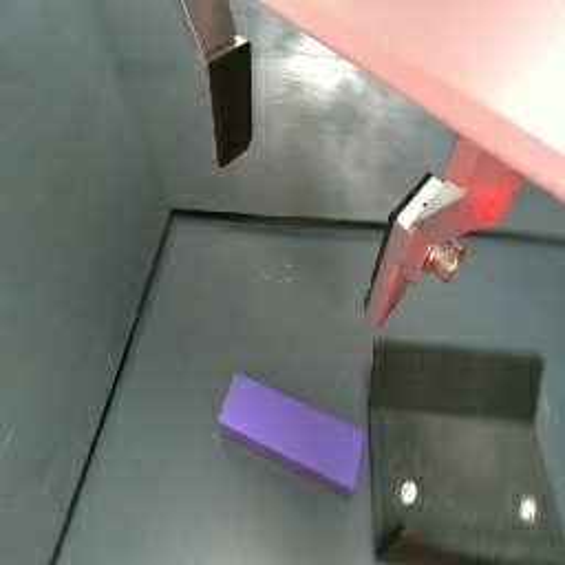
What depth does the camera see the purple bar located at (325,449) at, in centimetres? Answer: 23.6
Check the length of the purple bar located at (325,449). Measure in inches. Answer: 3.9
